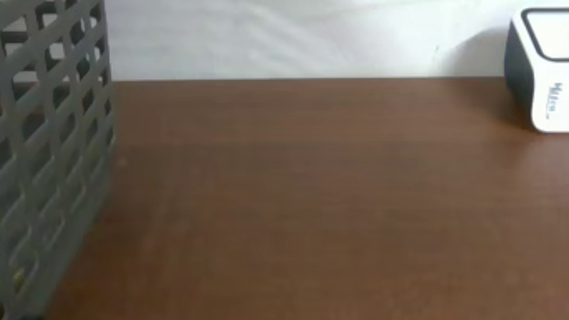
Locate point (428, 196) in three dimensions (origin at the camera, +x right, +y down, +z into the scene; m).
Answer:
(0.116, 0.029, 0.425)

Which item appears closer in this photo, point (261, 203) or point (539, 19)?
point (261, 203)

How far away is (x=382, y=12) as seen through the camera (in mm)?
591

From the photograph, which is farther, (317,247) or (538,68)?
(538,68)

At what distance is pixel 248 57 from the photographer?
2.067 ft

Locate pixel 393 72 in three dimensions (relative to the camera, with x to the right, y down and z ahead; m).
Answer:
(0.130, -0.103, 0.626)

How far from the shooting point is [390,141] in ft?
1.644

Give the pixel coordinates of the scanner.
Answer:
(568, 73)

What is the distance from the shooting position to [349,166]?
467 mm

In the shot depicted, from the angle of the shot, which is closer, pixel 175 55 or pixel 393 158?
pixel 393 158

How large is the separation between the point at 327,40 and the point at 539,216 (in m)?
0.316

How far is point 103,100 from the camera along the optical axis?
388 mm

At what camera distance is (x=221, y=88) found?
0.621 meters

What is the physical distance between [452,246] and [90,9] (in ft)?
0.943

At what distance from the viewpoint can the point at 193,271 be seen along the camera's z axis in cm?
36.6

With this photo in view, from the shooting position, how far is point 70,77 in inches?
12.85

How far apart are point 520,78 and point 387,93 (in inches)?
5.51

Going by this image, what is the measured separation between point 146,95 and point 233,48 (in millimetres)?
110
